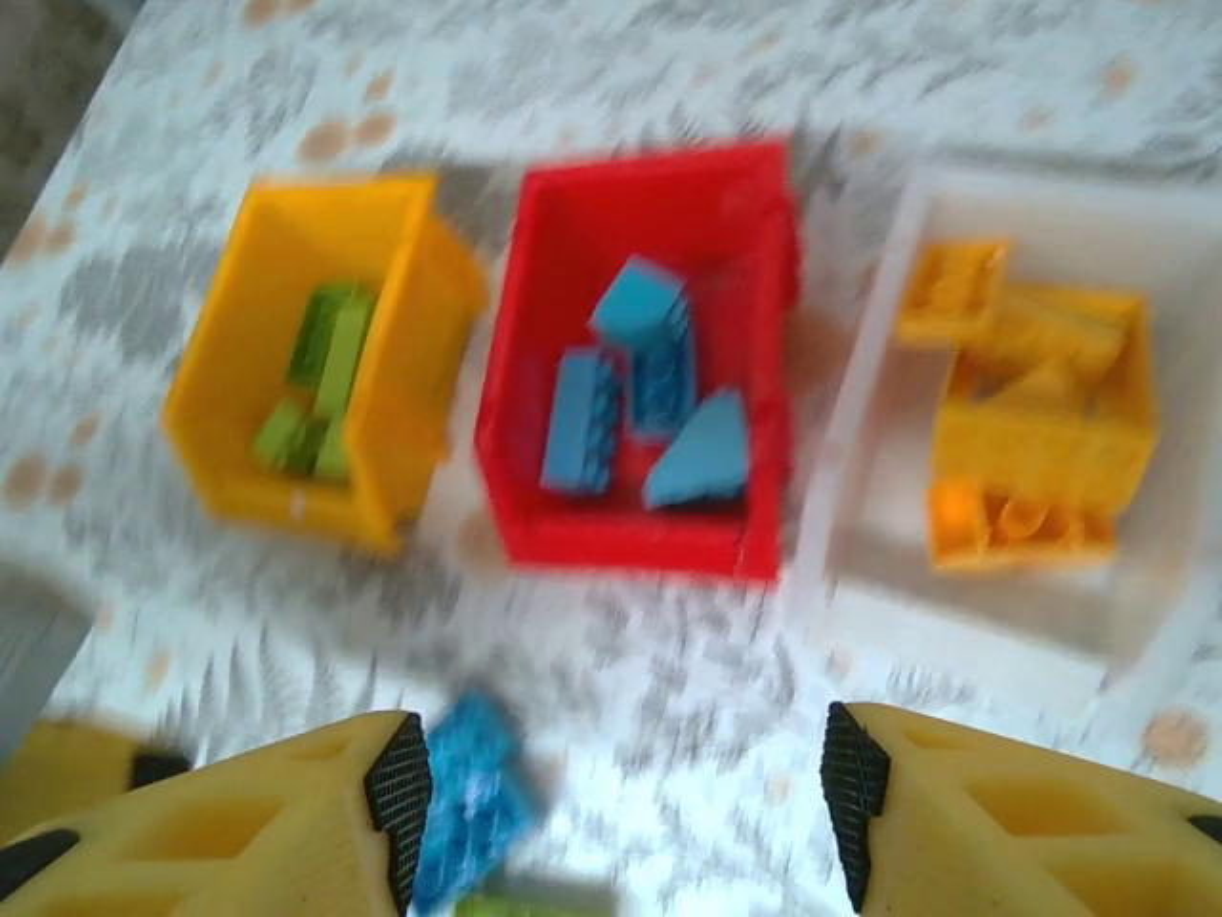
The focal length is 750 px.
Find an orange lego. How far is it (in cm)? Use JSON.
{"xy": [948, 306], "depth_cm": 26.9}
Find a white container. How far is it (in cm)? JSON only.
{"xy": [1148, 237], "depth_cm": 26.3}
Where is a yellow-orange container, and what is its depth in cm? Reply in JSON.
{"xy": [375, 234], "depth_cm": 40.3}
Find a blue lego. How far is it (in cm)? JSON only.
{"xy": [583, 430], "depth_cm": 33.9}
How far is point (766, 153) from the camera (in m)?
0.306
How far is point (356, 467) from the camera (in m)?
0.331
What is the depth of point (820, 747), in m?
0.300
